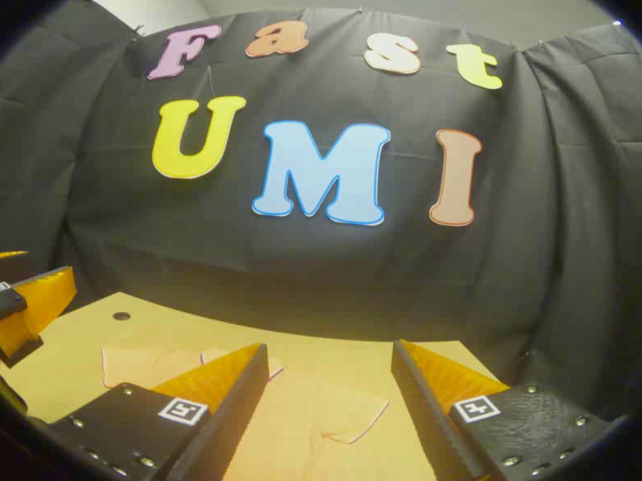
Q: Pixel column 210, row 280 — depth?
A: It's about 67.8 centimetres away.
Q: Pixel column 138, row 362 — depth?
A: It's about 37.9 centimetres away.
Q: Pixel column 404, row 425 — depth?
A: It's about 32.4 centimetres away.
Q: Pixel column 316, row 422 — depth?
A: It's about 33.1 centimetres away.
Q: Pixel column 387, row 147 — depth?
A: It's about 65.7 centimetres away.
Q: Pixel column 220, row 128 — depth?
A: It's about 66.4 centimetres away.
